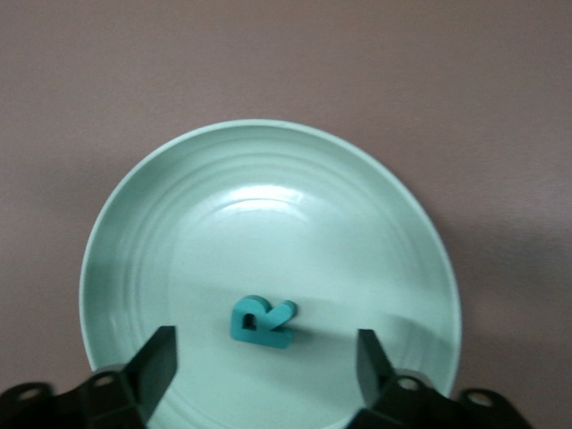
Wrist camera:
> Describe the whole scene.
A pale green round plate sits on a plain brownish surface, with a small teal letter R lying on it. Two black gripper fingers reach in from the bottom corners of the view, one on each side of the letter.
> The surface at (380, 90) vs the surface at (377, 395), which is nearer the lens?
The surface at (377, 395)
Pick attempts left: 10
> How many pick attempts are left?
10 pick attempts
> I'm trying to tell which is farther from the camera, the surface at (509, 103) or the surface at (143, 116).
The surface at (143, 116)
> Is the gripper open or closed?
The gripper is open, with a wide gap between its two fingers.
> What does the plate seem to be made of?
The plate seems to be made of smooth, slightly shiny plastic.
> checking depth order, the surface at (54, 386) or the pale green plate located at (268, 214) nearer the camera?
The pale green plate located at (268, 214)
